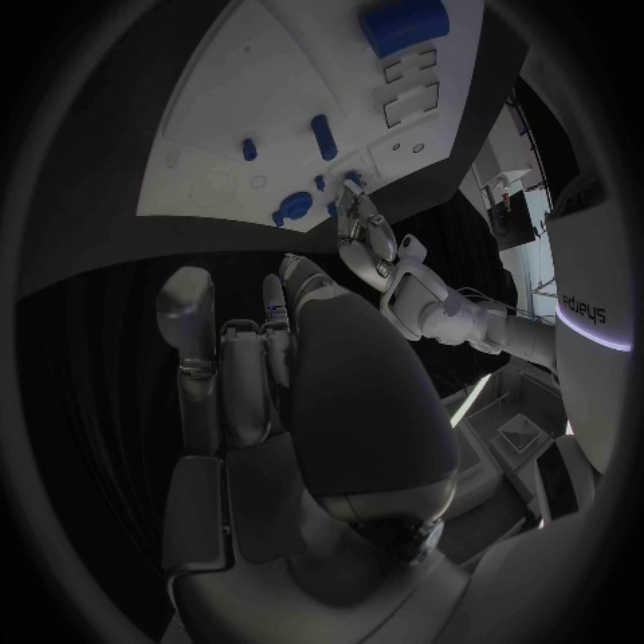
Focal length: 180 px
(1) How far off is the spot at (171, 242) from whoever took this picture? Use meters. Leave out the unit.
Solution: 0.234
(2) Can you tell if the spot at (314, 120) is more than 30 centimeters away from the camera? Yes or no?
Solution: no
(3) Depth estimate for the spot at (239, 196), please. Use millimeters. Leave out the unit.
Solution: 223
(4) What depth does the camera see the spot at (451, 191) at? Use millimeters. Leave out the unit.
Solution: 449
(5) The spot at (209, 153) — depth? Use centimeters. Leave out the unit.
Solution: 13.3
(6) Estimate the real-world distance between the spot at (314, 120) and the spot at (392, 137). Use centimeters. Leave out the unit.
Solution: 13.1
